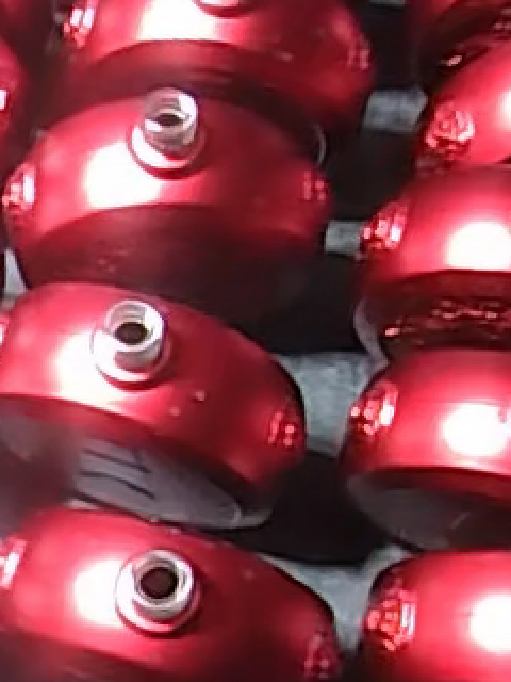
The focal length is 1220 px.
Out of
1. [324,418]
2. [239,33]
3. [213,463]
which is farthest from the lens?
[324,418]

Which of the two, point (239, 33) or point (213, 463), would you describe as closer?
point (213, 463)

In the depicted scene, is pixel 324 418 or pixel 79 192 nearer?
pixel 79 192

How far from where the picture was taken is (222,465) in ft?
1.58

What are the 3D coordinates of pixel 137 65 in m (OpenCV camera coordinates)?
(-0.053, -0.122, 0.554)

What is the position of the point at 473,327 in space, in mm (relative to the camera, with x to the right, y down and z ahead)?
(92, -5, 522)

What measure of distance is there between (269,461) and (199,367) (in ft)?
0.17

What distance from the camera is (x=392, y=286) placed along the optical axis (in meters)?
0.53

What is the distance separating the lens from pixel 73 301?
498mm

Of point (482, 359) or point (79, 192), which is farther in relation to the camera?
point (79, 192)

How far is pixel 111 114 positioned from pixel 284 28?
0.275 feet

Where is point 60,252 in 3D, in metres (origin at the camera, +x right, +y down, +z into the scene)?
(-0.082, -0.037, 0.518)

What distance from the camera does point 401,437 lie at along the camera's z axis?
19.47 inches

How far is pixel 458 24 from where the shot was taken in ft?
1.92

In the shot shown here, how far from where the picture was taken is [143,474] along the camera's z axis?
0.51 metres

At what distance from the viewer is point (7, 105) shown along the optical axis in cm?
55.0

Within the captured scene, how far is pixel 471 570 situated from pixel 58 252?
0.21 meters

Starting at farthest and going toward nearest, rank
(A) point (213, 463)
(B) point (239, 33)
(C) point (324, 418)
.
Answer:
(C) point (324, 418)
(B) point (239, 33)
(A) point (213, 463)

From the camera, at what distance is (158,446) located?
0.48 metres

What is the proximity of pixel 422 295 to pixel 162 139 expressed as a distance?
0.13m

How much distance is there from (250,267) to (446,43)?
148 mm

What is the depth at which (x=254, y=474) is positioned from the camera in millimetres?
488
